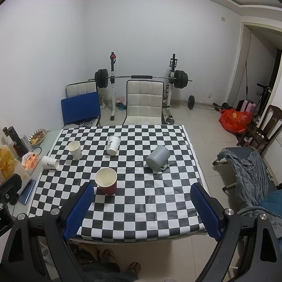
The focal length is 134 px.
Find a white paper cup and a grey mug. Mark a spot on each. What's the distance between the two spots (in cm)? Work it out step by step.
White paper cup: at (50, 162), depth: about 58.6 cm
Grey mug: at (157, 159), depth: about 61.1 cm
Offset in the image plane: about 55.8 cm
Depth offset = 61.1 - 58.6 = 2.5 cm
Total distance = sqrt(offset in the image plane^2 + depth offset^2) = sqrt(55.8^2 + 2.5^2) = 55.9 cm
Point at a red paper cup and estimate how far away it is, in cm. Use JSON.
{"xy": [106, 181], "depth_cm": 49.5}
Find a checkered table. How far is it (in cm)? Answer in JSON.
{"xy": [142, 208], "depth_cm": 51.4}
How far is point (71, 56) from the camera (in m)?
1.290
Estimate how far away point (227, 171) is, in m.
1.504
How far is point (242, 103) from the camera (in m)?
2.338
